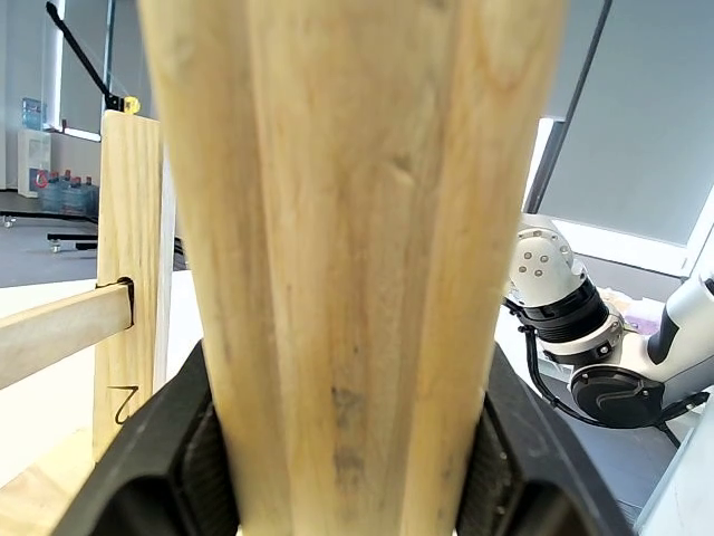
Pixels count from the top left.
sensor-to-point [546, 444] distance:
6 centimeters.
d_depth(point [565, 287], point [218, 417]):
23 centimeters.
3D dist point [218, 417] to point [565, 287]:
32 centimeters.
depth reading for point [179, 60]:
5 centimeters.
